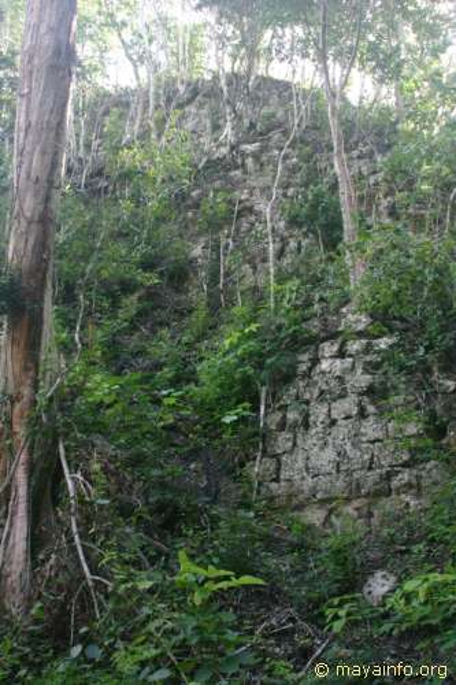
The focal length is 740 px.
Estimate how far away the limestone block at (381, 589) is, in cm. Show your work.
Edges: (392, 573), (366, 600)
Real span ≈ 29.5 cm
Span in pixels = sqrt((392 - 366)^2 + (600 - 573)^2) = 37 px
Distance = focal length * real span / span in pixels = 740 * 29.5 / 37 = 590.0 cm
